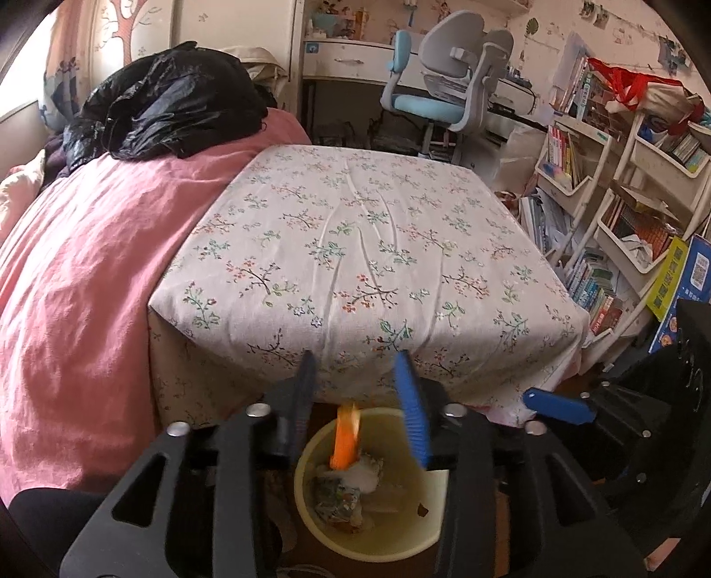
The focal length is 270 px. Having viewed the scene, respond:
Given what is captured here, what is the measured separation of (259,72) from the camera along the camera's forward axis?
79.4 cm

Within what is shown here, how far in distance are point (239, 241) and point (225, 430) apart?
0.848 feet

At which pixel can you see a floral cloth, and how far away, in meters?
(364, 248), 0.306 meters

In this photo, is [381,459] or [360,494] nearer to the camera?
[360,494]

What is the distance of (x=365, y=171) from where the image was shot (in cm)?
48.0

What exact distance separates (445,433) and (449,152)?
1668mm

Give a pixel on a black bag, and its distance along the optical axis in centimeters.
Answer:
(169, 106), 41.7 centimeters

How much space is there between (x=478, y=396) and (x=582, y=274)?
716 mm

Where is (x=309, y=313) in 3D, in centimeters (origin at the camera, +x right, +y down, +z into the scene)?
(-3.7, 2.0, 22.7)

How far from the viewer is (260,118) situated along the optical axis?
1.788ft

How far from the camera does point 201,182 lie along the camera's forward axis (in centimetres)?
34.6

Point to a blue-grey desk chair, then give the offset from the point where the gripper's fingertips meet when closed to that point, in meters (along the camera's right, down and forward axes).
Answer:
(444, 85), offset (0.331, -0.780, 0.624)

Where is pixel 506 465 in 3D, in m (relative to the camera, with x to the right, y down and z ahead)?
(0.046, 0.053, 0.060)

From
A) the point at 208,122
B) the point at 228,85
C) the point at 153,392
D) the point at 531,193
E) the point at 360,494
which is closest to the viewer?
the point at 153,392

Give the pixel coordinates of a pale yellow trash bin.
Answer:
(311,511)

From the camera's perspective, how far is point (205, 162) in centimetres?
38.0

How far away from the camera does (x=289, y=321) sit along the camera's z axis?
0.222 meters

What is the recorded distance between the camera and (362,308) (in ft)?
0.777

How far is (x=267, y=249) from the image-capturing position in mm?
285

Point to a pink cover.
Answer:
(89,275)

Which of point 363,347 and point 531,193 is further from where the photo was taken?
point 531,193

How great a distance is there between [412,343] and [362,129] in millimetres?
1722
